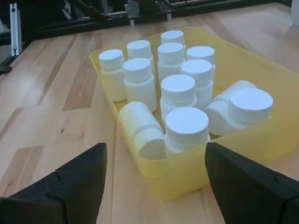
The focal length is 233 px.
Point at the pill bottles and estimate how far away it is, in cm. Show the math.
Pixel: (179, 95)
Edges: (160, 99), (195, 95)
Size in the image = sqrt((195 - 160)^2 + (99 - 95)^2) = 35 px
True size: about 3.8 cm
Distance = focal length * true size / size in the image = 233 * 3.8 / 35 = 25.3 cm
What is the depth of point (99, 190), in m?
0.090
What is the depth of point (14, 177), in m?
0.268
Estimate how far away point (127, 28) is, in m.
0.663
